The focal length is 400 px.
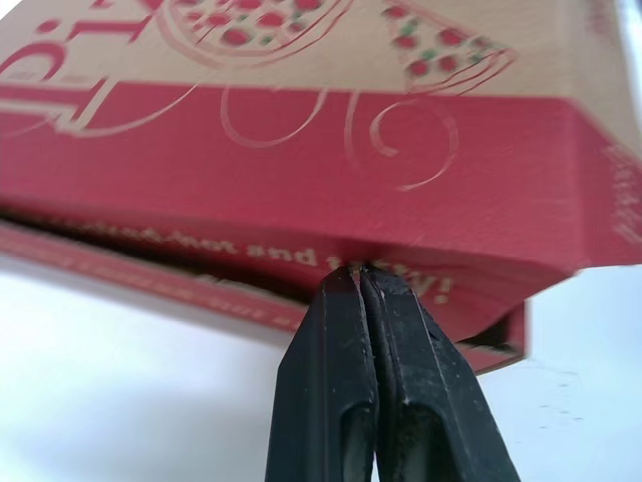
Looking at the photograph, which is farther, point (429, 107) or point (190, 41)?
point (190, 41)

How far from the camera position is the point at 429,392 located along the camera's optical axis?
0.058m

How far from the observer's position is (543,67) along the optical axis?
0.101 m

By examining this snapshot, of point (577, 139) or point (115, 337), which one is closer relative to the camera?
point (577, 139)

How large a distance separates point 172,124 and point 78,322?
0.334ft

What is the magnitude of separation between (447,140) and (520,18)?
51 millimetres

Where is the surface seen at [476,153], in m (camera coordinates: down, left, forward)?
(-0.020, -0.035, 0.090)

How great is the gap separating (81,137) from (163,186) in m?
0.038

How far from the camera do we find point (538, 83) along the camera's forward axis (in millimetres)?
98

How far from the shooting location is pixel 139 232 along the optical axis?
0.112 metres

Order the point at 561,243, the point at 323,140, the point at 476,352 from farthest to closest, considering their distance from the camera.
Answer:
the point at 476,352 → the point at 323,140 → the point at 561,243

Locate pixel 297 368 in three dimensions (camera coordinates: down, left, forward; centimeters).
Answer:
(2.1, 0.4, 6.5)

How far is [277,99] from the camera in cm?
11.0

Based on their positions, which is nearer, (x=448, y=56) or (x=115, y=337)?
(x=448, y=56)

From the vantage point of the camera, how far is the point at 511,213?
8.1 centimetres

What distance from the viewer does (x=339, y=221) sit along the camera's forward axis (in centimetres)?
8.6

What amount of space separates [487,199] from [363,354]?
4.4 cm

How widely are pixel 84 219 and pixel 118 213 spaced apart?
0.71 inches

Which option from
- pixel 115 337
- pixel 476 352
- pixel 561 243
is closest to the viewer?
pixel 561 243

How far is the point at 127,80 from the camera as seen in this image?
0.126 m

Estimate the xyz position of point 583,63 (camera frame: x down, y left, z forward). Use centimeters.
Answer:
(-4.7, -7.0, 10.5)

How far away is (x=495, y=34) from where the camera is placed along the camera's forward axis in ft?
0.361

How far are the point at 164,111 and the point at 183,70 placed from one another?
19mm
